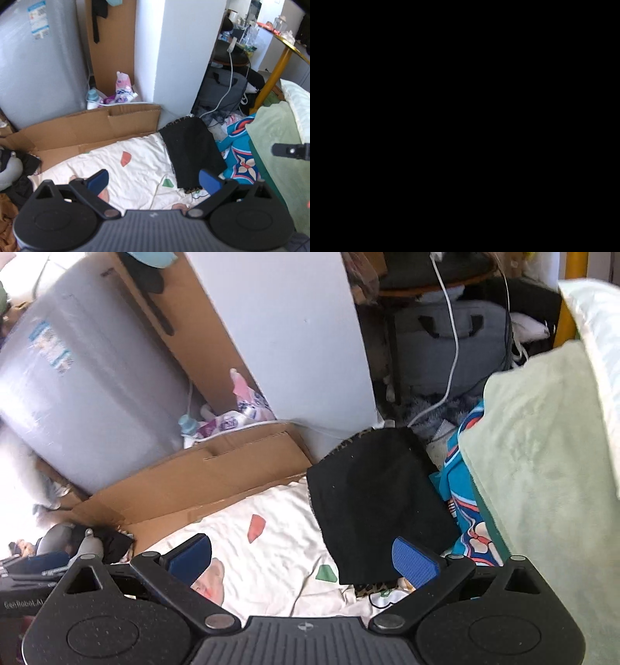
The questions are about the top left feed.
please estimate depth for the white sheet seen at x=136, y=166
67.9 centimeters
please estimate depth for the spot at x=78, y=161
65.8 centimeters
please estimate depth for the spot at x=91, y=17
47.6 centimeters
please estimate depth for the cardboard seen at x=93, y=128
66.7 centimeters
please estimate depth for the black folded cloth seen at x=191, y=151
65.0 centimeters
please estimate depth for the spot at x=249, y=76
94.0 centimeters
